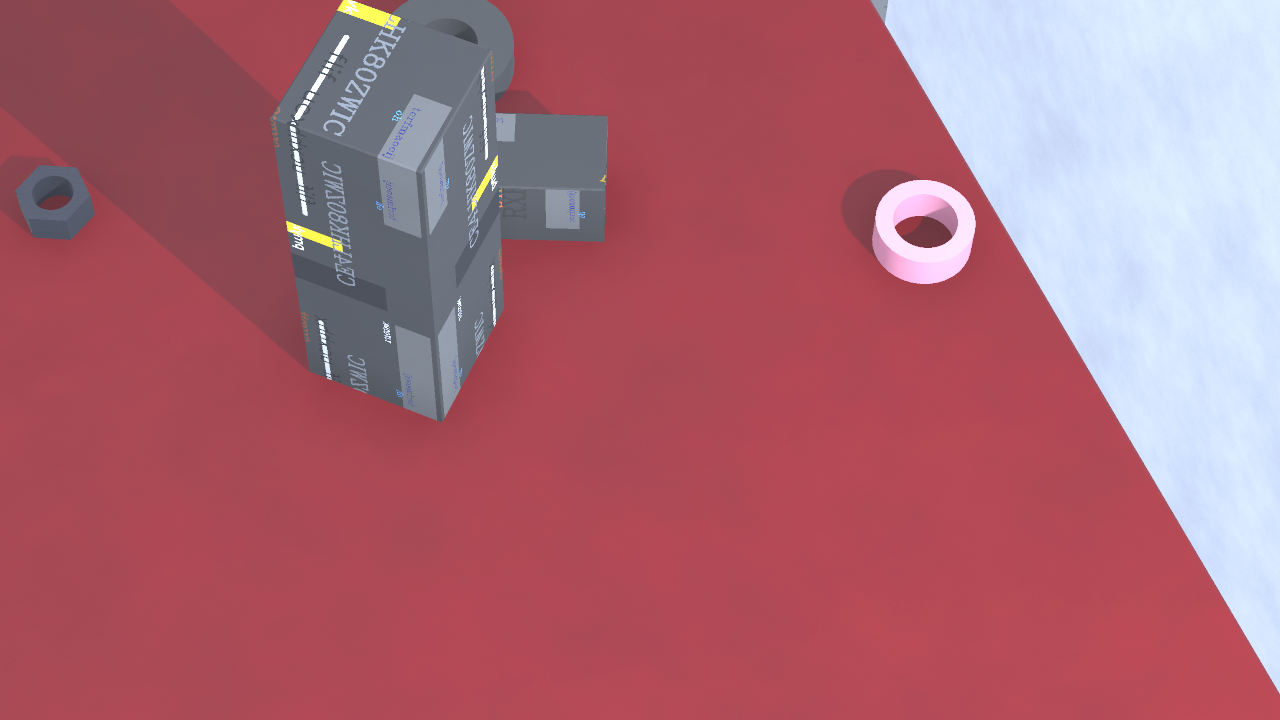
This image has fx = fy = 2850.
Question: Say which is more distant from the camera: the spot at 310,75 or the spot at 266,144.
Answer: The farther one is the spot at 266,144.

Question: Does the nut located at 47,188 fall at a range of less than 10 ft from the camera? (Y/N)
Answer: Y

Question: Let me know the depth of the box located at 552,176.
Answer: The box located at 552,176 sits about 4.5 ft away.

